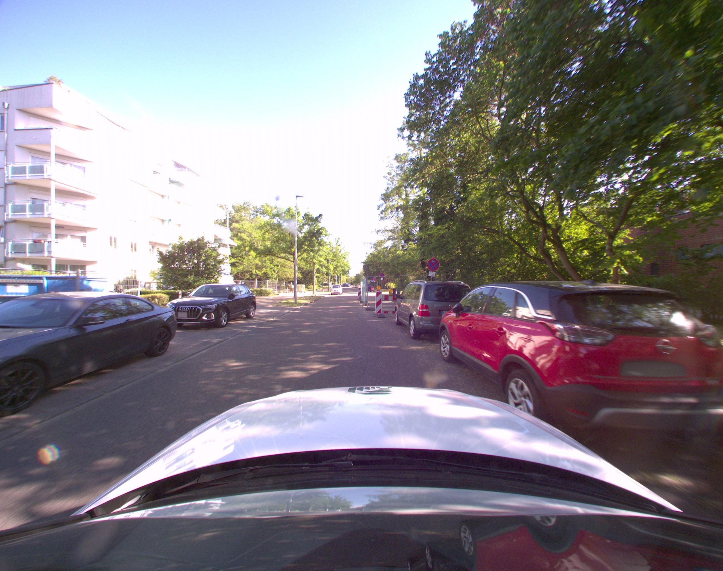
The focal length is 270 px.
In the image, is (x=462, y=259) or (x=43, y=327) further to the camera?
(x=462, y=259)

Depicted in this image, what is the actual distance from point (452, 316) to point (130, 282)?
82.8ft

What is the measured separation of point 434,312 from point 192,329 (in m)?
8.08

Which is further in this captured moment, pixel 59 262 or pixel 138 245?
pixel 138 245

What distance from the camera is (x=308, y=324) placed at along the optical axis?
10515mm

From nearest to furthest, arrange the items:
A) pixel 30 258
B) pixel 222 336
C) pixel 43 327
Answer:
pixel 43 327 → pixel 222 336 → pixel 30 258

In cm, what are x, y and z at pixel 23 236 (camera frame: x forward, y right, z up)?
(2026, -2570, 353)

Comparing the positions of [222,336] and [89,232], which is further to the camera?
[89,232]

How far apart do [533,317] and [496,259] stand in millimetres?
10104

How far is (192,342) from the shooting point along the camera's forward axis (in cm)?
741

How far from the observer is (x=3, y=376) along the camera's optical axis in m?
3.24

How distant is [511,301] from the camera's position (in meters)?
3.28

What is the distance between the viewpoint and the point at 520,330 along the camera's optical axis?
2.90 metres

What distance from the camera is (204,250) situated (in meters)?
19.9

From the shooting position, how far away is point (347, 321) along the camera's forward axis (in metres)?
11.3

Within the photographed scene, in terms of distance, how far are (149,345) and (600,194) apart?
9.82 meters

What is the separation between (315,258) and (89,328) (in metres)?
30.8

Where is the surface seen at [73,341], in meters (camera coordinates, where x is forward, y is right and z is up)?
(4.07, -4.41, -0.86)

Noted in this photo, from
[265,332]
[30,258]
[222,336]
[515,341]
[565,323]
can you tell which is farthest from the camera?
[30,258]

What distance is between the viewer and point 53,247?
63.9ft

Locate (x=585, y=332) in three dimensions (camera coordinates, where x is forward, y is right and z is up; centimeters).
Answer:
(241, 194, -43)

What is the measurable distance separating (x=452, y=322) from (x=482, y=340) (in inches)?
48.7

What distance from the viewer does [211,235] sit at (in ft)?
127
